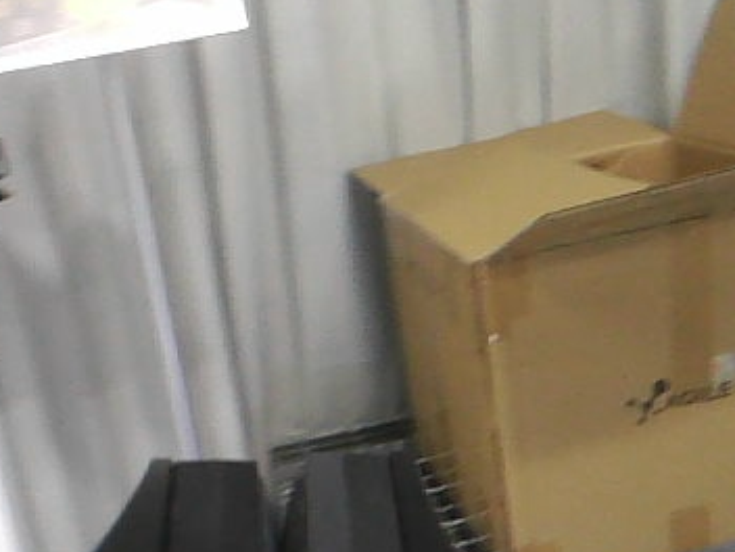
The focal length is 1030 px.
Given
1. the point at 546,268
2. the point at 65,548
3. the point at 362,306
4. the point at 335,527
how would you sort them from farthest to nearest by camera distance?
1. the point at 362,306
2. the point at 65,548
3. the point at 546,268
4. the point at 335,527

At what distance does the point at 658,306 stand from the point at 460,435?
33.3 centimetres

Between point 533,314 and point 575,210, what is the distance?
0.646ft

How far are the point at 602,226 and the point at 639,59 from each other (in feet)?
2.493

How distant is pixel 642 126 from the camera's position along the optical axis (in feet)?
5.668

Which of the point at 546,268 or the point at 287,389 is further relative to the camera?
the point at 287,389

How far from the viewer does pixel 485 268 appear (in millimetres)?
1175

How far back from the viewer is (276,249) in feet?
5.876

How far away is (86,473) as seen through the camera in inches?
68.86

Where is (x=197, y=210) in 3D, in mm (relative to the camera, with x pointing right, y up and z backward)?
(-273, 106, -1638)

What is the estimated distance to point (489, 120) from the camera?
1.821 metres

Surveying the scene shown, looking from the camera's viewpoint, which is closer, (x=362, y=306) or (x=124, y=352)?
(x=124, y=352)

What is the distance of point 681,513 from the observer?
1320 mm

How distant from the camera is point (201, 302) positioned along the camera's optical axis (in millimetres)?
1665

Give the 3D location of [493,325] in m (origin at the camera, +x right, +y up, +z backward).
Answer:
(0.144, -0.056, -1.200)

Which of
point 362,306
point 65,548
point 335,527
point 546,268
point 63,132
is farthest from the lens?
point 362,306

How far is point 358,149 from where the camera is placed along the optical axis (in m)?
1.778

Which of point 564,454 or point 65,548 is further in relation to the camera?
point 65,548

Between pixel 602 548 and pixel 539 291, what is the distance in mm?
348

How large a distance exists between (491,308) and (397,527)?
1105 mm

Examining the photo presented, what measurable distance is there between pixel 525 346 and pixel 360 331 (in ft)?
2.289

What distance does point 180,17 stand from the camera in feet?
3.609

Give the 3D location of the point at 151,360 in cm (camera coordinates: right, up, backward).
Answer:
(-35.7, -14.0, -168.4)
